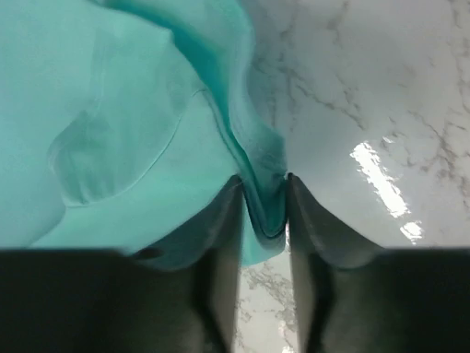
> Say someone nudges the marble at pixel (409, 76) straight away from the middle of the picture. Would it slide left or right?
right
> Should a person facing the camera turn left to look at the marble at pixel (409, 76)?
yes
